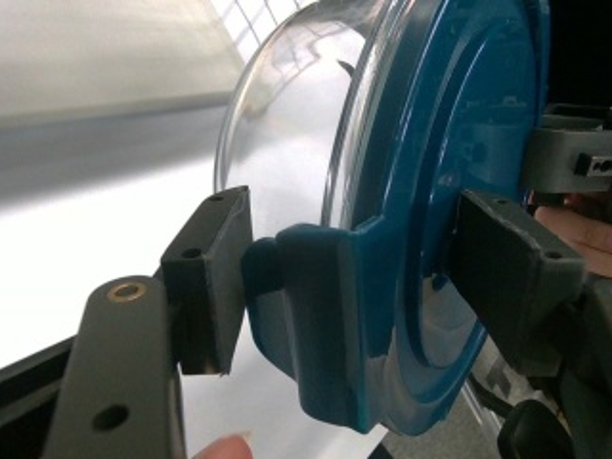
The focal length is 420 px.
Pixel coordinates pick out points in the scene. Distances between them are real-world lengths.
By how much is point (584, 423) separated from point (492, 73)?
0.097 meters

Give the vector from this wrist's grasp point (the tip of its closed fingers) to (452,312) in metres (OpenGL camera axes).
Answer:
(0.042, -0.034, -0.037)

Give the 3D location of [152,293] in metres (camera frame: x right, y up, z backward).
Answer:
(-0.027, -0.011, -0.076)

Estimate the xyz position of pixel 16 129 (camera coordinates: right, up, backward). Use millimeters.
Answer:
(-166, 58, -246)

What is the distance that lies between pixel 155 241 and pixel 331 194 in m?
0.204

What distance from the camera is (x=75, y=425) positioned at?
0.051 meters

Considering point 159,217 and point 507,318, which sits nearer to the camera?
point 507,318

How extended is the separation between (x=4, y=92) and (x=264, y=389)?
23.2cm

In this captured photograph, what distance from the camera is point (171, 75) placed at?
31.0 centimetres

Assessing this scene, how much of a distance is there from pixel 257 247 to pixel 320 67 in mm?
66

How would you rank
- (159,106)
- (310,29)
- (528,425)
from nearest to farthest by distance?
1. (310,29)
2. (159,106)
3. (528,425)

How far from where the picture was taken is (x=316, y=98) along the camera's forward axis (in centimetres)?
12.6

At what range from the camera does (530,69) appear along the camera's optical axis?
0.155m

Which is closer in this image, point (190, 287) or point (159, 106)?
point (190, 287)

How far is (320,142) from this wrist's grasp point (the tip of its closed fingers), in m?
0.024

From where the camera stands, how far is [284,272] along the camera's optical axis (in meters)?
0.091

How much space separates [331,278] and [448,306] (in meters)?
0.072

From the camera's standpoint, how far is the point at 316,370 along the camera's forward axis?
0.094 meters

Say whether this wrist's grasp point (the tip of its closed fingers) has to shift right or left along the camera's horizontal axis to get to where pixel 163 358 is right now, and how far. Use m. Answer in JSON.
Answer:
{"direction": "left", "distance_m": 0.031}

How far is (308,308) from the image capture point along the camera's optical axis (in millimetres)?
90

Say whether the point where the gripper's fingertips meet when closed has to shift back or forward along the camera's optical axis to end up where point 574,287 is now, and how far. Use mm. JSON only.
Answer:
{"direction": "back", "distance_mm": 31}

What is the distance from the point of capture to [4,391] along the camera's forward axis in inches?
2.67

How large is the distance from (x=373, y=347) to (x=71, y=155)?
0.787 ft

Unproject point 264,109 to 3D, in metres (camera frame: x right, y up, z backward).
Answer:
(-0.014, 0.042, -0.147)

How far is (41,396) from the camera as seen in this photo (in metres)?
0.069

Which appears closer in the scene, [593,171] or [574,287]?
[574,287]

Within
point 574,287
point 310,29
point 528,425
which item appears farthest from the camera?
point 528,425
